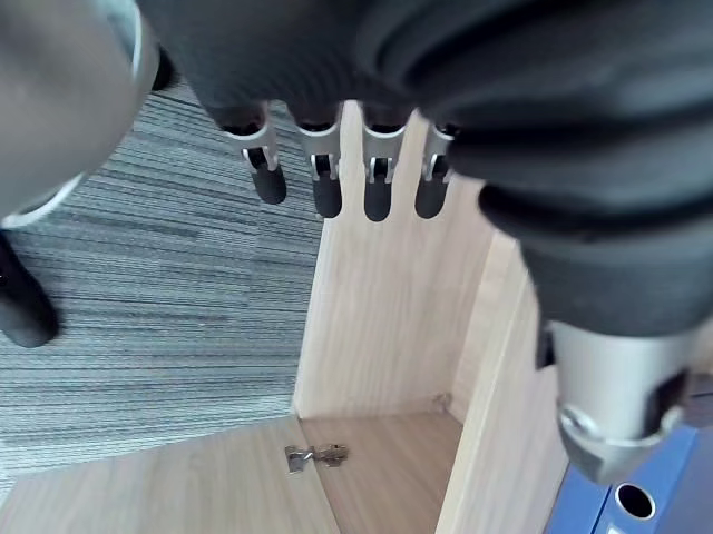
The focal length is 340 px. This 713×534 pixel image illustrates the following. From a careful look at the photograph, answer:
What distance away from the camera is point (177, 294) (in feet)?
1.849

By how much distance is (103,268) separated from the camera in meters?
0.510

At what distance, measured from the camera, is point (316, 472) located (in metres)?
0.539

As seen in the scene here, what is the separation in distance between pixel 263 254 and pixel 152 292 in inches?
7.24

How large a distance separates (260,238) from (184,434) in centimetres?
38.4

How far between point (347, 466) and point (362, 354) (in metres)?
0.196

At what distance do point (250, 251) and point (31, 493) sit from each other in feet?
1.541

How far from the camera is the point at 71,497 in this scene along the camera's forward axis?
475 mm

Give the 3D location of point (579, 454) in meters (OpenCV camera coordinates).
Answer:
(0.040, 0.034, 0.064)

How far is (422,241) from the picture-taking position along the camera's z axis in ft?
2.161

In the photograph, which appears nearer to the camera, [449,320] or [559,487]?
[559,487]

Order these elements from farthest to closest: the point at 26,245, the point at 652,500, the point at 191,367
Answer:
1. the point at 191,367
2. the point at 26,245
3. the point at 652,500

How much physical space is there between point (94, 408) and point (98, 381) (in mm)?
50

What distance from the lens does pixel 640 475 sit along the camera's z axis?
0.913 ft

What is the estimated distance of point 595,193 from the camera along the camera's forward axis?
1.64 inches

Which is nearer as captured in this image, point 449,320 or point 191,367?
point 191,367

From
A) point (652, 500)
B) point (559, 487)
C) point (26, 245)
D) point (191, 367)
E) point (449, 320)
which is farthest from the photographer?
point (449, 320)

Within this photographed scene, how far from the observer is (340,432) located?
2.077 feet

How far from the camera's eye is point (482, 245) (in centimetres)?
71.1

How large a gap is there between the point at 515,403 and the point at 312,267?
1.514 feet

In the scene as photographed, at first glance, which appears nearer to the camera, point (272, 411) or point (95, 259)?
point (95, 259)

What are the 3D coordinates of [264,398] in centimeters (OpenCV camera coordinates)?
(-20.4, 24.5, 67.5)

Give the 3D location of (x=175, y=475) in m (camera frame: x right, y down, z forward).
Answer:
(-0.295, 0.308, 0.521)
